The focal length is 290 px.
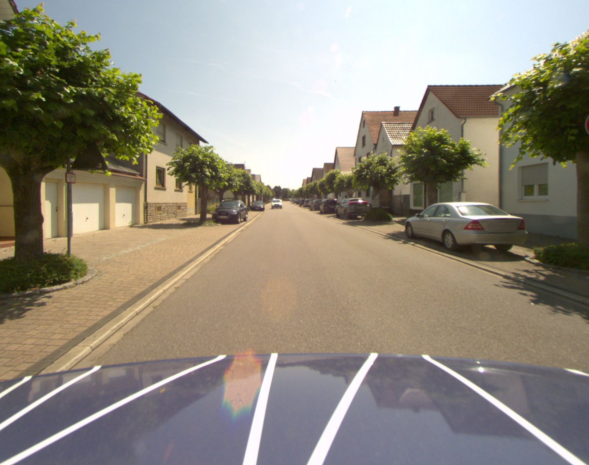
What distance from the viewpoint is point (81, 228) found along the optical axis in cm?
1155

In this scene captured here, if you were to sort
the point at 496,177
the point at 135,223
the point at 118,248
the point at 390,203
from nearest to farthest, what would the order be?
the point at 118,248
the point at 135,223
the point at 496,177
the point at 390,203

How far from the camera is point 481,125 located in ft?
55.3

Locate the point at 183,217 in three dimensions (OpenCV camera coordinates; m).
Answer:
(-9.08, -1.22, 23.11)

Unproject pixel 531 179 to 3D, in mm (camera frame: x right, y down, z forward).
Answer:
(9717, -2240, 12761)

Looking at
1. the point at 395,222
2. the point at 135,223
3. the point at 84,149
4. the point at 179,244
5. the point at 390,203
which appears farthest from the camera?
the point at 390,203

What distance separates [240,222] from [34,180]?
14.5 m

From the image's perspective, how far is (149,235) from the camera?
41.8 feet

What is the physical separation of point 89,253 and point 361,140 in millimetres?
33738

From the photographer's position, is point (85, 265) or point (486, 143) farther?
point (486, 143)

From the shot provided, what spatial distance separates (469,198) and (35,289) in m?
19.1

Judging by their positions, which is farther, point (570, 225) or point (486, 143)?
point (486, 143)

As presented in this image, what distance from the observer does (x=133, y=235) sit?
41.1 ft

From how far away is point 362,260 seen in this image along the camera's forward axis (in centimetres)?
823

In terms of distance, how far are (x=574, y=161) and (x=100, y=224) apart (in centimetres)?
1639

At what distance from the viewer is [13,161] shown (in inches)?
168

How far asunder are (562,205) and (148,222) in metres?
19.3

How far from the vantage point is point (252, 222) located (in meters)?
21.7

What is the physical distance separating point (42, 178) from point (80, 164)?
72 cm

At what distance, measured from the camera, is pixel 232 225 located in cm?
1901

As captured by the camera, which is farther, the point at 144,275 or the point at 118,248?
the point at 118,248

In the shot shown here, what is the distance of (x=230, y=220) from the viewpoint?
18.6 m

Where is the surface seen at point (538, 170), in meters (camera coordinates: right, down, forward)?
(9.72, -2.53, 12.39)
